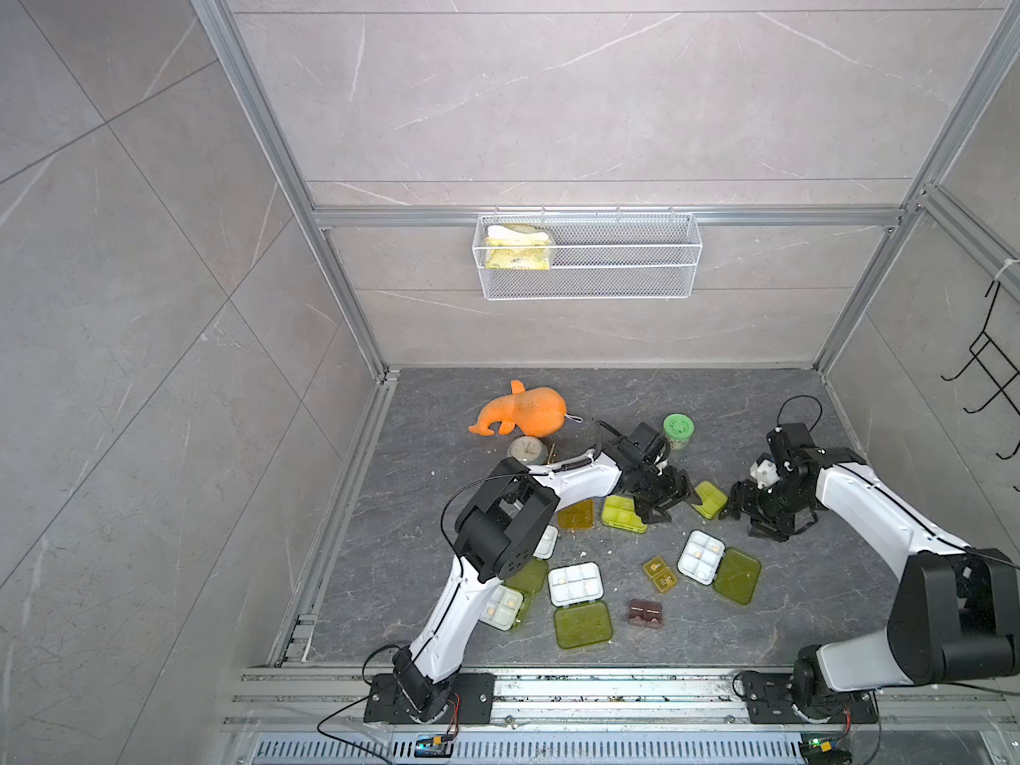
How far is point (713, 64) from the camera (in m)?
0.75
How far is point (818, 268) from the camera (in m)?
1.05
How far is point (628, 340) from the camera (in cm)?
120.8
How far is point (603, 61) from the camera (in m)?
0.74
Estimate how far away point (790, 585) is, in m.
0.87
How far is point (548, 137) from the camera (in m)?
0.83
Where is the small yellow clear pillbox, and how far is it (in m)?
(656, 568), 0.874 m
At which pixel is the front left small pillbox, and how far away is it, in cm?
(503, 606), 83.7 cm
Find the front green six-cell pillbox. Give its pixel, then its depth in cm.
(582, 616), 83.7 cm
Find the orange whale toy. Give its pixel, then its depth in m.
(539, 412), 1.037 m
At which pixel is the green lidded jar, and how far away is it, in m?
(677, 429), 1.040 m
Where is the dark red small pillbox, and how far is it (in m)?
(642, 614), 0.832 m
